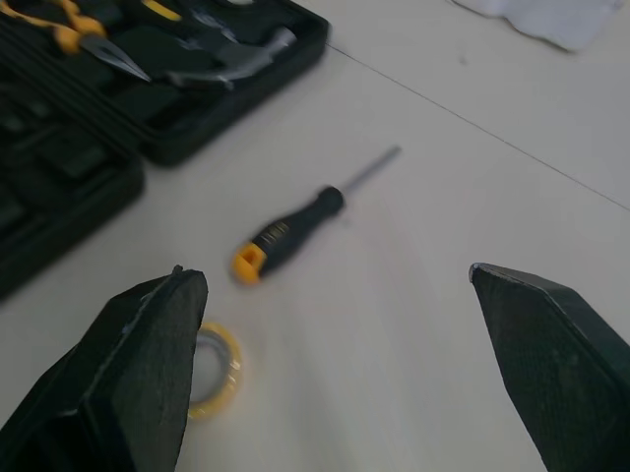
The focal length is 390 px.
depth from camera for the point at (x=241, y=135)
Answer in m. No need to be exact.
0.24 m
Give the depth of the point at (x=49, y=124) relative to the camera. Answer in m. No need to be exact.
0.22 m
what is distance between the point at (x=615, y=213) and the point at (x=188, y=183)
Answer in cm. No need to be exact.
26 cm
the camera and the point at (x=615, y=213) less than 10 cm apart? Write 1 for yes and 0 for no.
0
